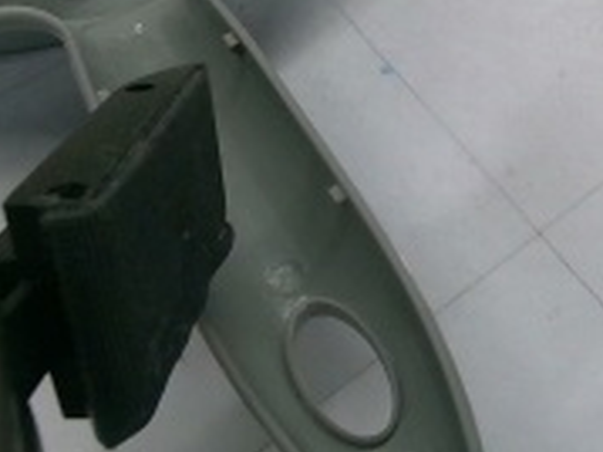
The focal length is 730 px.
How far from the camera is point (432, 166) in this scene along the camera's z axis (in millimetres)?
149

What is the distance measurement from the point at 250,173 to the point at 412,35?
62mm

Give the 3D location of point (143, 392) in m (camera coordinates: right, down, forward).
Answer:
(-0.017, 0.018, 0.085)

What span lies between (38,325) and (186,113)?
0.03m

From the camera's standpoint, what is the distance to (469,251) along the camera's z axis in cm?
14.1

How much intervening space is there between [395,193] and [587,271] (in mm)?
41

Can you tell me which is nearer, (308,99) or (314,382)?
(314,382)

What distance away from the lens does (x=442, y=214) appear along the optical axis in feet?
0.47

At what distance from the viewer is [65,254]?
3.02 inches

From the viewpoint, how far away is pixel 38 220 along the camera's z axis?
77 millimetres

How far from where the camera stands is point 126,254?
0.265 ft

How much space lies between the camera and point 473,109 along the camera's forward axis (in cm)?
15.3

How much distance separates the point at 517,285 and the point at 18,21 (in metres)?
0.11

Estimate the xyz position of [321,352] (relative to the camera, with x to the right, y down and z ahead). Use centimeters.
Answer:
(0.4, 2.3, 13.6)

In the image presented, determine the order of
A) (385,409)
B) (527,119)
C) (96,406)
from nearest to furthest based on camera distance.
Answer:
1. (96,406)
2. (385,409)
3. (527,119)

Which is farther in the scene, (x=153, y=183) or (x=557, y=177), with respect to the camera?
(x=557, y=177)

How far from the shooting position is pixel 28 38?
16.3 cm
